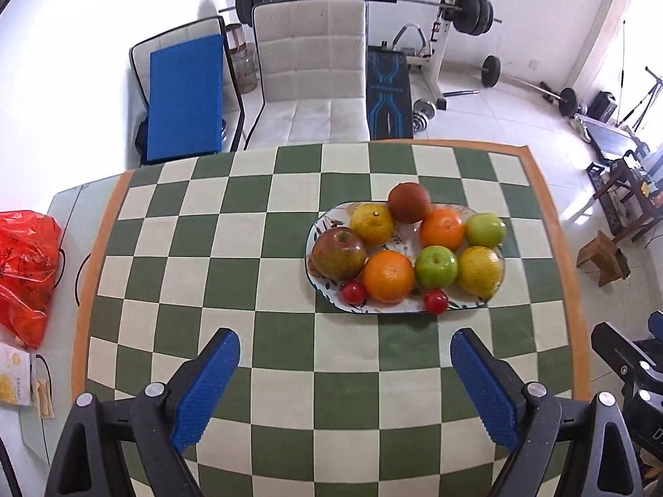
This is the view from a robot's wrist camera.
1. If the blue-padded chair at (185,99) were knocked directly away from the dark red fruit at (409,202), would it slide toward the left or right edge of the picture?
Left
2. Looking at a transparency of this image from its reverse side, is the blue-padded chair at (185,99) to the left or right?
Right
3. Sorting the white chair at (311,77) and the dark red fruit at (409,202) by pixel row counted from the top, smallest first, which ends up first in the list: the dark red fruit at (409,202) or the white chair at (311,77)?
The white chair
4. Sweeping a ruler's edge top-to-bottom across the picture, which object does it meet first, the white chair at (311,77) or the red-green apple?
The white chair
